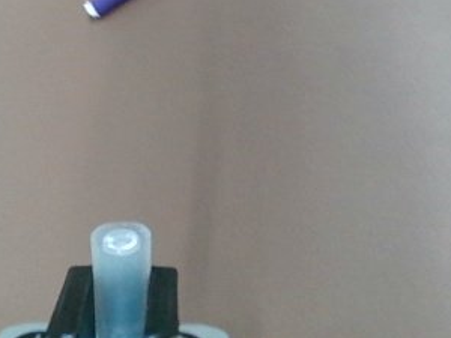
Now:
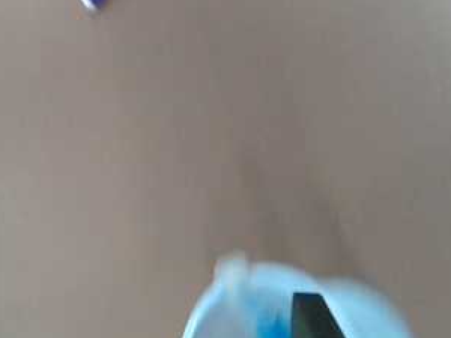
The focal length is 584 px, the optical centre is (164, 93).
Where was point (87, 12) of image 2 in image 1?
[87, 16]
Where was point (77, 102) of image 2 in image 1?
[42, 108]
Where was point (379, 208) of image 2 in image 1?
out of view
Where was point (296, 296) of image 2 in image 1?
on the gripper
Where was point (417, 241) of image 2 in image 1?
out of view
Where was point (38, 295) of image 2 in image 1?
out of view
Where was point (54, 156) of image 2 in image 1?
out of view
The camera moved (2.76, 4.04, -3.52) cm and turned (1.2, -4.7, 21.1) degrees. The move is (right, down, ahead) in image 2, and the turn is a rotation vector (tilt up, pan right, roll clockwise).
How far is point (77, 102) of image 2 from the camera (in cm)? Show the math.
In image 1: (42, 108)
Lens distortion: small
With the camera's turn undone = (42, 108) rotated by (-1.2, 4.7, -21.1) degrees = (106, 153)
Shift in y = 153 - 102 = 51 px
Pixels from centre = 153 - 93 = 60 px
Depth = (focal length * move down - pixels from centre * move ahead) / shift = (584 * 4.04 - 60 * (-3.52)) / 51 = (2359.36 - (-211.2)) / 51 = 2570.56 / 51 = 50.4 cm
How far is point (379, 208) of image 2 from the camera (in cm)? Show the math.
In image 1: out of view, so can't triangulate
Depth by eye ≈ 32.8 cm
